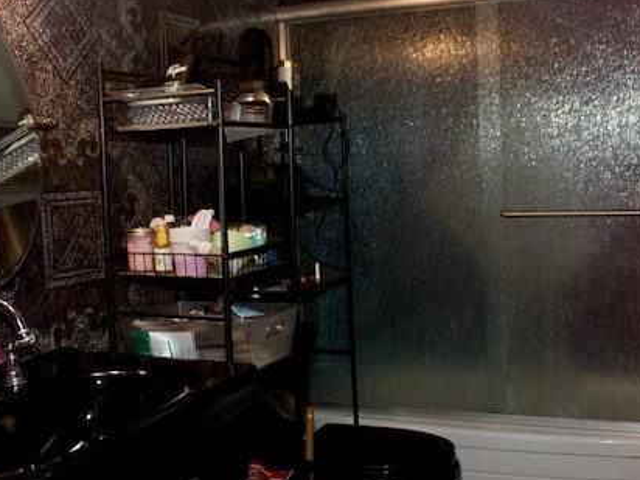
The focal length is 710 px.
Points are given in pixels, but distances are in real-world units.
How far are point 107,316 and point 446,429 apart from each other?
127 cm

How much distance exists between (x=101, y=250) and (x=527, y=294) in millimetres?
1433

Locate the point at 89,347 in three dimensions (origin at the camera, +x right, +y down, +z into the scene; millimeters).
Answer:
(-576, 269, 1842)

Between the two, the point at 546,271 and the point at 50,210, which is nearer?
the point at 50,210

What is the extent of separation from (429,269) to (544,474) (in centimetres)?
81

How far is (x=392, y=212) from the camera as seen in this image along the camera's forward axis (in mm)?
2630

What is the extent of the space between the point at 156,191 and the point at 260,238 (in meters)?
0.37

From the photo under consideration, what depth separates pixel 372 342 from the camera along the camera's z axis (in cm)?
274

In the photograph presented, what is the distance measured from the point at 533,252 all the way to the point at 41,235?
5.18 ft

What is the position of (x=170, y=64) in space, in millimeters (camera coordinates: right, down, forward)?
(-428, -504, 2067)

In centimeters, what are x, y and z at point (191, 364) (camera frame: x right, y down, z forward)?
(-27, 27, 156)

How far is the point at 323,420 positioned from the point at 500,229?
3.22 feet

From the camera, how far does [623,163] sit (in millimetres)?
2297

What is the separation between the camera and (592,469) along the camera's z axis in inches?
90.6

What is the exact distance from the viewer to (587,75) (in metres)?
2.31

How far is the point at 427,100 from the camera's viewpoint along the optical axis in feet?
8.30

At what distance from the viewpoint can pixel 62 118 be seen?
1.74 metres

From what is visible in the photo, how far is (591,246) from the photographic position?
93.1 inches

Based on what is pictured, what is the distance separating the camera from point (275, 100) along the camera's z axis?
83.6 inches

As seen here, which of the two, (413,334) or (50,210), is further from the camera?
(413,334)
